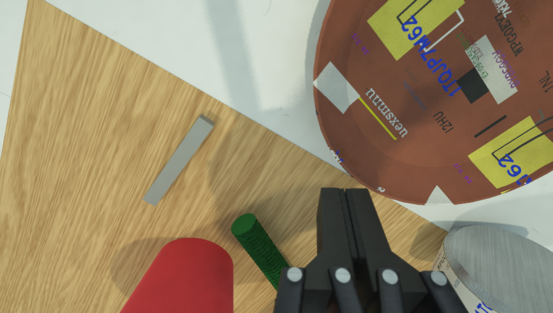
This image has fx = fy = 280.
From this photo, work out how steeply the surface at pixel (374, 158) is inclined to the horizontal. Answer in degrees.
roughly 36 deg
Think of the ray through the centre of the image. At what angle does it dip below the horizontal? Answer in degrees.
roughly 61 deg
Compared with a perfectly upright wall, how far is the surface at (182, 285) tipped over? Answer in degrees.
roughly 7 deg
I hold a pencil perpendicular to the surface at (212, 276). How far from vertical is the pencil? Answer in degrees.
roughly 82 deg
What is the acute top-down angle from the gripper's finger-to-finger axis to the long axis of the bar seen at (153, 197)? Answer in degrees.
roughly 52 deg
